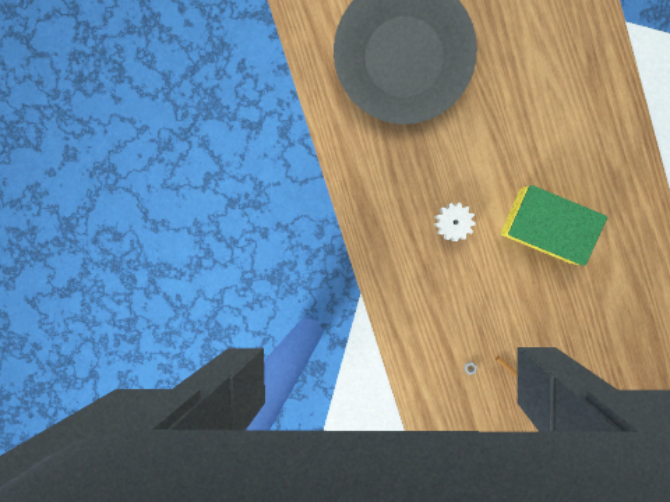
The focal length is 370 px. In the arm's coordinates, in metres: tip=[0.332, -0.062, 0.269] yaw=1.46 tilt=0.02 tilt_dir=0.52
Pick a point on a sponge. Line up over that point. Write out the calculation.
Sponge: pixel (553, 225)
Where the gripper would land: (385, 272)
Error right in the image ≈ 0.180 m
Error up in the image ≈ 0.052 m
Image right, in the arm's axes = (cos(yaw), sin(yaw)) = (cos(1.46), sin(1.46)) = (0.111, 0.994)
Image up, in the arm's axes = (-sin(yaw), cos(yaw)) = (-0.994, 0.111)
Move = error right · image right + error up · image up = 0.180 · (0.111, 0.994) + 0.052 · (-0.994, 0.111) = (-0.032, 0.185) m
Goal = tip + move = (0.332, -0.062) + (-0.032, 0.185) = (0.300, 0.123) m
Distance to move = √((-0.032)² + 0.185²) = 0.188 m
Lined up before the move (within 0.02 m)? 0.188 ≥ 0.02, so no
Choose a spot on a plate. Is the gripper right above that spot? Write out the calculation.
Plate: pixel (405, 56)
Where the gripper would land: (385, 272)
Error right in the image ≈ 0.025 m
Error up in the image ≈ 0.243 m
Image right, in the arm's axes = (cos(yaw), sin(yaw)) = (cos(1.46), sin(1.46)) = (0.111, 0.994)
Image up, in the arm's axes = (-sin(yaw), cos(yaw)) = (-0.994, 0.111)
Move = error right · image right + error up · image up = 0.025 · (0.111, 0.994) + 0.243 · (-0.994, 0.111) = (-0.239, 0.052) m
Goal = tip + move = (0.332, -0.062) + (-0.239, 0.052) = (0.093, -0.010) m
Distance to move = √((-0.239)² + 0.052²) = 0.245 m
Lined up (within 0.02 m)? 0.245 ≥ 0.02, so no
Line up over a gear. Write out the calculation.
Gear: pixel (459, 219)
Where the gripper would land: (385, 272)
Error right in the image ≈ 0.084 m
Error up in the image ≈ 0.060 m
Image right, in the arm's axes = (cos(yaw), sin(yaw)) = (cos(1.46), sin(1.46)) = (0.111, 0.994)
Image up, in the arm's axes = (-sin(yaw), cos(yaw)) = (-0.994, 0.111)
Move = error right · image right + error up · image up = 0.084 · (0.111, 0.994) + 0.060 · (-0.994, 0.111) = (-0.050, 0.090) m
Goal = tip + move = (0.332, -0.062) + (-0.050, 0.090) = (0.282, 0.028) m
Distance to move = √((-0.050)² + 0.090²) = 0.103 m
Lined up before the move (within 0.02 m)? 0.103 ≥ 0.02, so no
